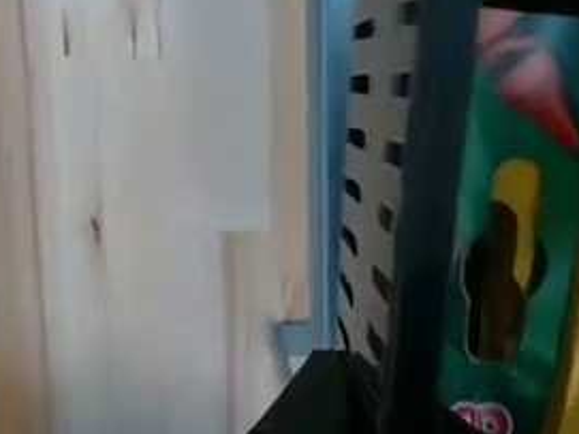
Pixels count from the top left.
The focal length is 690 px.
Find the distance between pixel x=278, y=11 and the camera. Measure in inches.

11.4 in

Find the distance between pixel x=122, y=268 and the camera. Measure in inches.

11.6 in

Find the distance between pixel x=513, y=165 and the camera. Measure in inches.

4.5 in

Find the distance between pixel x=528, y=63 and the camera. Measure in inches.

4.4 in

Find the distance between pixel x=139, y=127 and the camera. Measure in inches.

11.3 in

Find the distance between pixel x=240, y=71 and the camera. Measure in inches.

11.4 in

